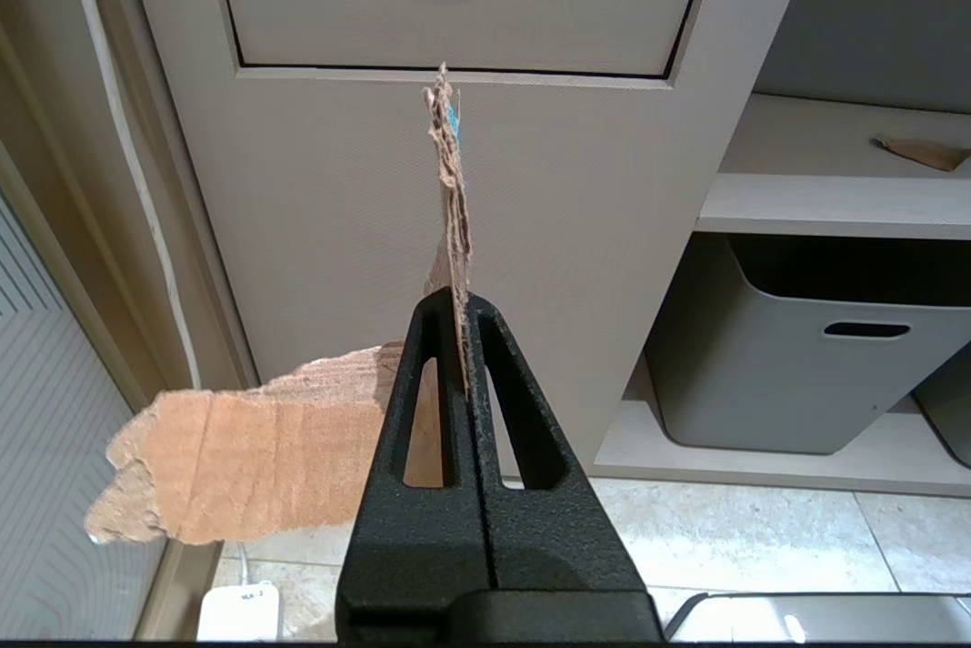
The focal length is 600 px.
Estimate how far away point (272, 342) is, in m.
0.64
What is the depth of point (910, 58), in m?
0.57
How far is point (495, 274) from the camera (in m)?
0.54
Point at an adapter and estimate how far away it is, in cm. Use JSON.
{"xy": [244, 612], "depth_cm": 66.3}
